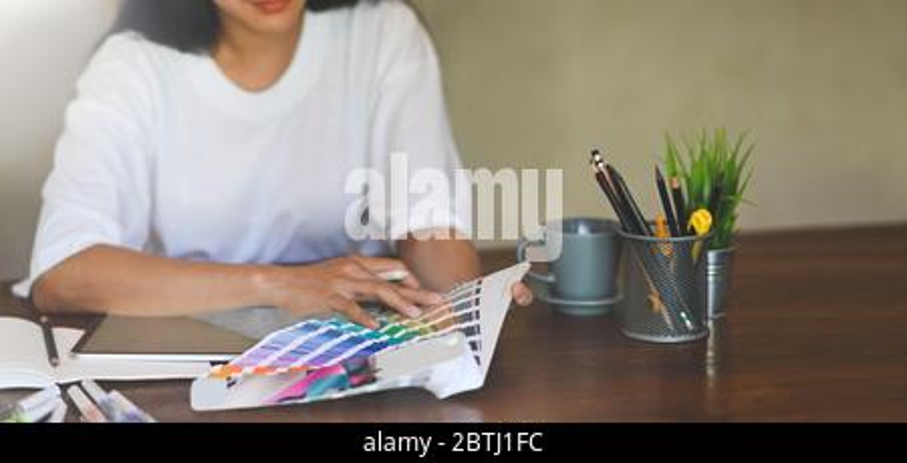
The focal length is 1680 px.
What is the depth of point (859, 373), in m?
1.509
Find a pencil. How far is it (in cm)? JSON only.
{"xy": [611, 192], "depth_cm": 159.8}
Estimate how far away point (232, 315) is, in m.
1.626
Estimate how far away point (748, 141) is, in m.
1.743
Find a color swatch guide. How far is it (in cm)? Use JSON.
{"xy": [357, 339], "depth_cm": 152.6}
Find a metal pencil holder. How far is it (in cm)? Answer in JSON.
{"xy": [666, 288], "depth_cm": 158.1}
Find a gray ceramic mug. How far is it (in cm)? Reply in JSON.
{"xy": [577, 264], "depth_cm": 165.8}
